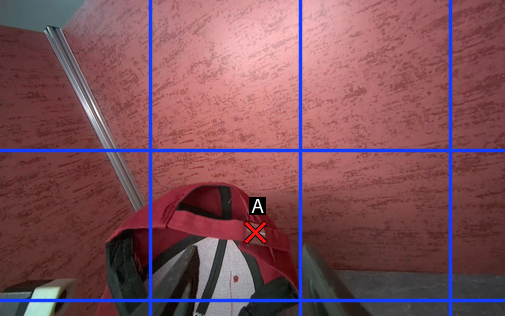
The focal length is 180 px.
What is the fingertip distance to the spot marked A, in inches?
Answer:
3.2 inches.
